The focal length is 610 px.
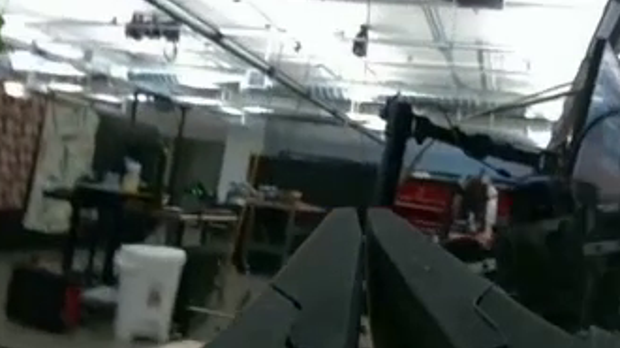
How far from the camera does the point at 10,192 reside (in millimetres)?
5443

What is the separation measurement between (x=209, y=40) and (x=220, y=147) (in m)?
0.946

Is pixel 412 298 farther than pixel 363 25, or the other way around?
pixel 363 25

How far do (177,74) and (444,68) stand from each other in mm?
2433

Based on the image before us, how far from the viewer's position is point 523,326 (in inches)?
2.60

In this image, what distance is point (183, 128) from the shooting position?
5.376 meters

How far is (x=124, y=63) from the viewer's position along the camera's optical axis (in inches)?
212.91

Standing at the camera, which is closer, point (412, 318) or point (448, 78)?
point (412, 318)

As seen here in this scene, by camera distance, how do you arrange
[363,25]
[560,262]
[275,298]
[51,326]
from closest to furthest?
[275,298] < [560,262] < [51,326] < [363,25]

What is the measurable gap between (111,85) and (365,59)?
90.63 inches

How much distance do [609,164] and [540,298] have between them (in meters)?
0.865

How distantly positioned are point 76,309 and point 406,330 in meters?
4.107

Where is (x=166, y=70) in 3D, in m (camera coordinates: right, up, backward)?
(-1.288, 0.929, -5.392)

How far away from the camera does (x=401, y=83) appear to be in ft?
18.162

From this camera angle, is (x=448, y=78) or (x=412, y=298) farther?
(x=448, y=78)

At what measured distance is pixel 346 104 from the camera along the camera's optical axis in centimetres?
549.9

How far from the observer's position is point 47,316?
3.763 metres

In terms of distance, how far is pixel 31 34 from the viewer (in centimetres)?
534.4

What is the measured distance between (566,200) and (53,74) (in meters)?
5.541

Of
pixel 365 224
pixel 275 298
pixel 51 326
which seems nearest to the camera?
pixel 275 298

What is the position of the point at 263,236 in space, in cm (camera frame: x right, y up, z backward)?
(-39.7, -52.5, -529.7)

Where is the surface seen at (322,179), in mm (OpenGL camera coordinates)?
(106, -42, -5392)

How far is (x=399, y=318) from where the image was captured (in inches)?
3.28
